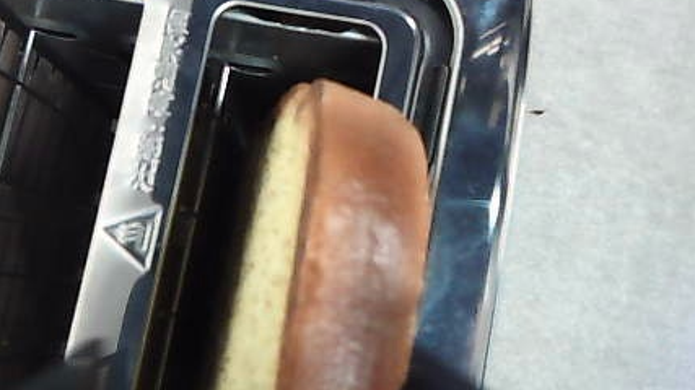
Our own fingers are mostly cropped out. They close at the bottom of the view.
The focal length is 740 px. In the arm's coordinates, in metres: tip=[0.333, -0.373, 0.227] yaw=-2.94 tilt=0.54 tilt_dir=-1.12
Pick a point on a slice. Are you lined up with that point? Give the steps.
Slice: pixel (314, 359)
Going straight down, the gripper lands at: (250, 387)
Error right in the picture ≈ 0.012 m
Error up in the picture ≈ 0.006 m
Picture right, in the arm's axes = (cos(yaw), sin(yaw)) = (cos(-2.94), sin(-2.94)) = (-0.980, -0.200)
Picture up, in the arm's axes = (-sin(yaw), cos(yaw)) = (0.200, -0.980)
Move = error right × picture right + error up × picture up = 0.012 × (-0.980, -0.200) + 0.006 × (0.200, -0.980) = (-0.011, -0.008) m
Goal = tip + move = (0.333, -0.373) + (-0.011, -0.008) = (0.322, -0.381) m
Length of the move = √((-0.011)² + (-0.008)²) = 0.014 m
Lined up (within 0.02 m)? 0.014 < 0.02, so yes
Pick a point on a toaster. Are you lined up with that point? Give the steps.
Toaster: pixel (90, 5)
Going straight down, the gripper lands at: (250, 387)
Error right in the picture ≈ -0.043 m
Error up in the picture ≈ 0.086 m
Picture right, in the arm's axes = (cos(yaw), sin(yaw)) = (cos(-2.94), sin(-2.94)) = (-0.980, -0.200)
Picture up, in the arm's axes = (-sin(yaw), cos(yaw)) = (0.200, -0.980)
Move = error right × picture right + error up × picture up = -0.043 × (-0.980, -0.200) + 0.086 × (0.200, -0.980) = (0.059, -0.076) m
Goal = tip + move = (0.333, -0.373) + (0.059, -0.076) = (0.392, -0.449) m
Length of the move = √(0.059² + (-0.076)²) = 0.096 m
Lined up (within 0.02 m)? 0.096 ≥ 0.02, so no
